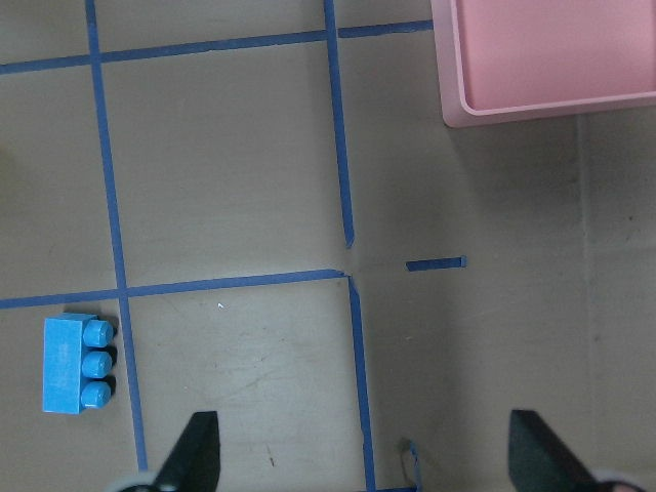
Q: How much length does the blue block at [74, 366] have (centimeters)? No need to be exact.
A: 10
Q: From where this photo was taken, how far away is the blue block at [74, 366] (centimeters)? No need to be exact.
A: 48
